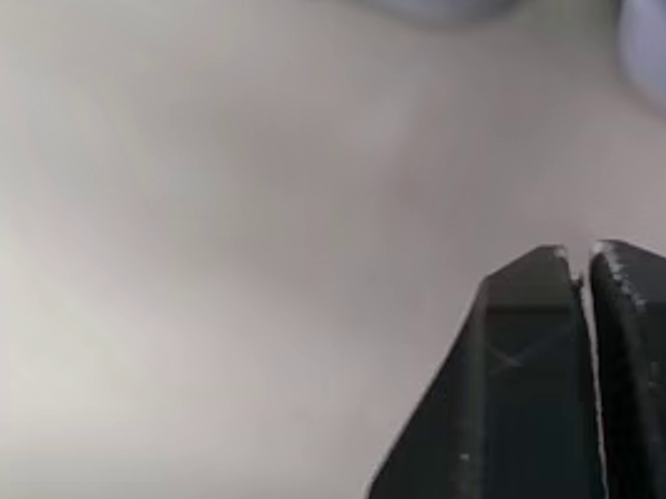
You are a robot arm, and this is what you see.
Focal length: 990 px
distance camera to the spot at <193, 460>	0.108 meters
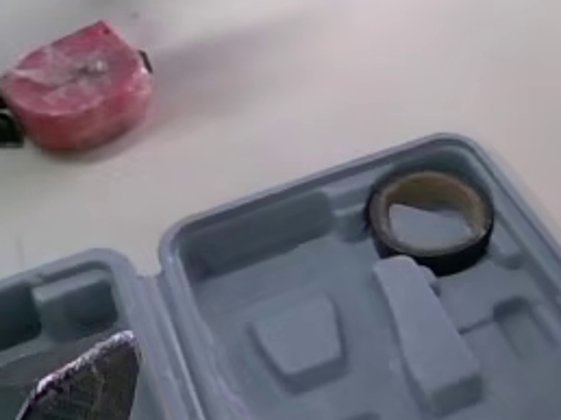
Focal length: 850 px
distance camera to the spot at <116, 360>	0.097 meters
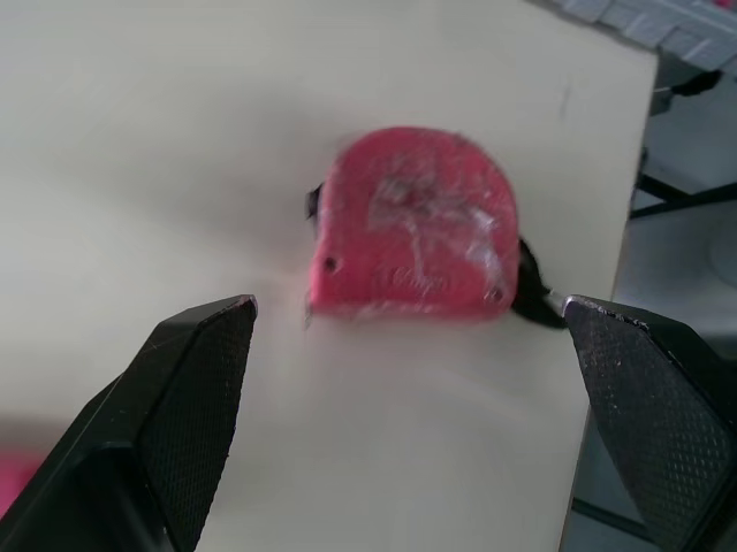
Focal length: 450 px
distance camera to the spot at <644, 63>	0.176 meters
